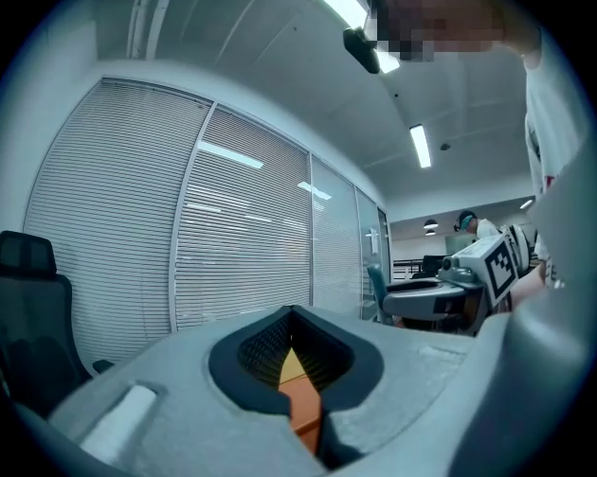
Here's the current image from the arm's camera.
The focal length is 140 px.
Based on this photo, what's the distance between the spot at pixel (190, 230) and the spot at pixel (234, 123), in centimetres? Reply in plain English. Answer: It's about 95.7 cm.
distance from camera to the spot at pixel (322, 237), in centimetres? Reply in plain English. Answer: 150.1 cm, roughly.
Of the spot at pixel (356, 197) and the spot at pixel (190, 230), which sits deeper in the scene? Reply in plain English. Answer: The spot at pixel (356, 197) is further away.
